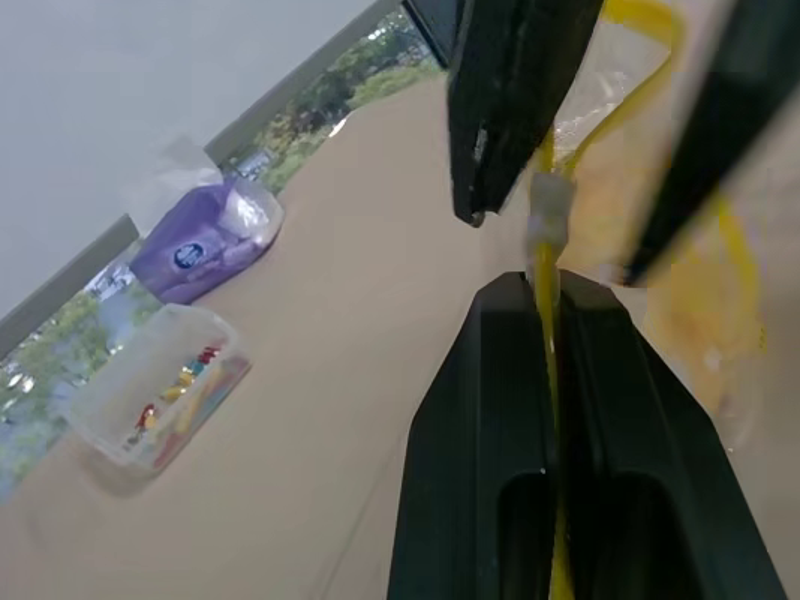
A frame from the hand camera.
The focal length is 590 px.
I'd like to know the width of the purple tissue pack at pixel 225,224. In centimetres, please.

8.1 centimetres, roughly.

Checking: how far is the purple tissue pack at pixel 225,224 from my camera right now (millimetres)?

Depth: 540 millimetres.

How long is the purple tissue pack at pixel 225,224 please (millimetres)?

Roughly 136 millimetres.

